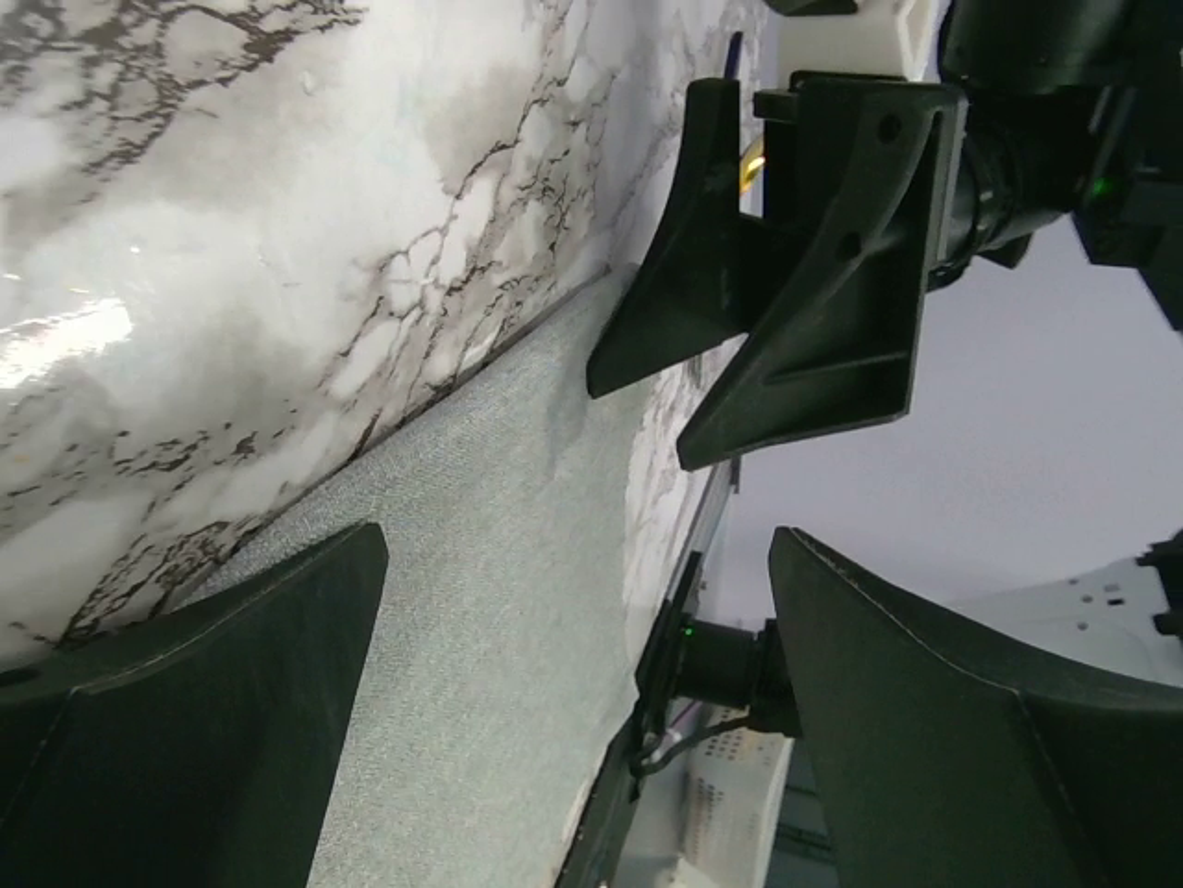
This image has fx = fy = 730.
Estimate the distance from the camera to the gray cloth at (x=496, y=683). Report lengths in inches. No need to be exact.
9
